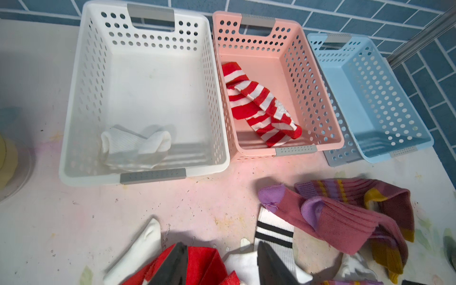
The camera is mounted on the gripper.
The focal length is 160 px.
Left or right of the gripper: the plain white sock seen at x=135, y=147? Answer: left
How far forward until the jaws are level with the plain white sock seen at x=135, y=147 (centimeters)? A rough figure will do. Answer: roughly 19 centimetres
